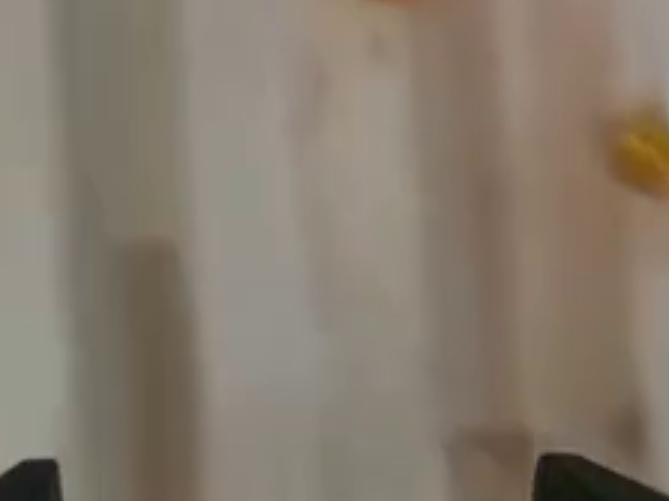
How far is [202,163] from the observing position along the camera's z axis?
394mm

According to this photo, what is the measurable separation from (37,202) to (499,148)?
0.19 metres

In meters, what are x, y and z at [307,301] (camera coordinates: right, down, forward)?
(-0.012, 0.021, 0.391)

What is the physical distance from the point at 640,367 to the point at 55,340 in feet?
0.77

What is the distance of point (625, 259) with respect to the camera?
0.41 meters

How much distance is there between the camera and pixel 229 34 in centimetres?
40.4

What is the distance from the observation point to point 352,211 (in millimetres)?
399

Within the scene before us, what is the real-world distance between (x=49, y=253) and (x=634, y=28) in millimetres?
256

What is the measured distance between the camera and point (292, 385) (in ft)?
1.26

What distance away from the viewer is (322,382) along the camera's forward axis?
15.24 inches

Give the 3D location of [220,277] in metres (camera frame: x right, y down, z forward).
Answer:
(-0.047, 0.011, 0.388)

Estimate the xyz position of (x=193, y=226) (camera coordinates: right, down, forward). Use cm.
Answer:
(-5.8, -0.9, 39.0)

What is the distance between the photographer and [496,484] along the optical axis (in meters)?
0.39

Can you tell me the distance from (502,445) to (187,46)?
205 millimetres

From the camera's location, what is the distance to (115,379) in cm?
37.7

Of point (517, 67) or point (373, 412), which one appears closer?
point (373, 412)

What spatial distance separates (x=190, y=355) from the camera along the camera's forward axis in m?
0.38

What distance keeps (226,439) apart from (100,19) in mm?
179

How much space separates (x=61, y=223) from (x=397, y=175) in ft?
0.45
